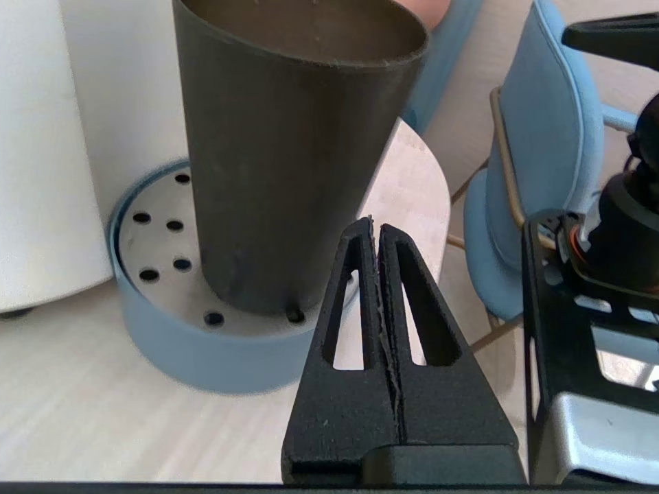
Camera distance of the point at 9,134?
~15.5 cm

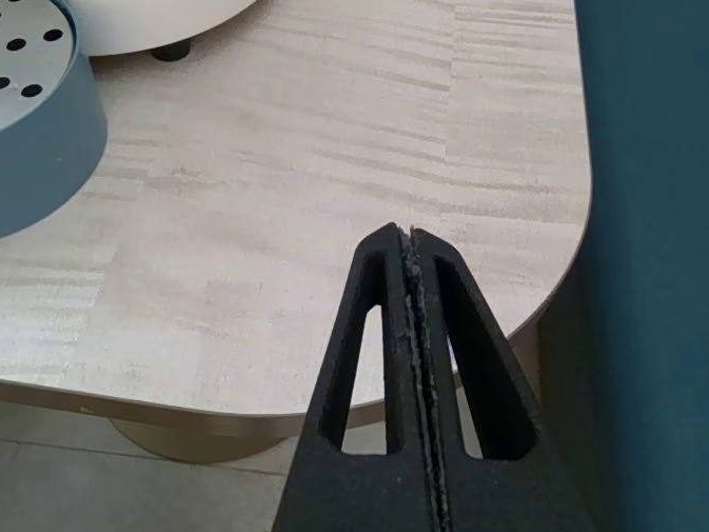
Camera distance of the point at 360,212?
~29.4 cm

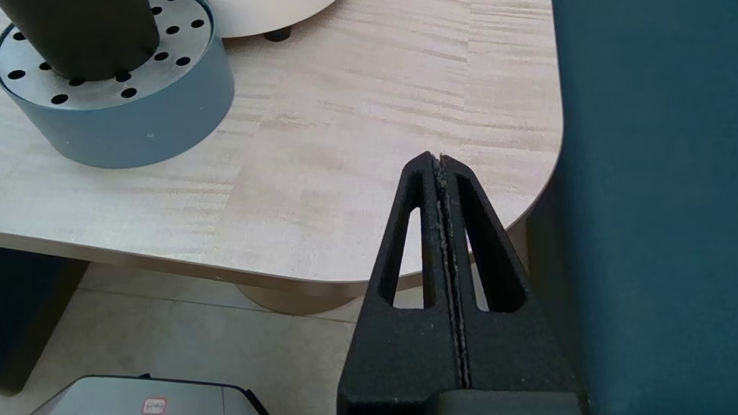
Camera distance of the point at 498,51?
~33.8 cm

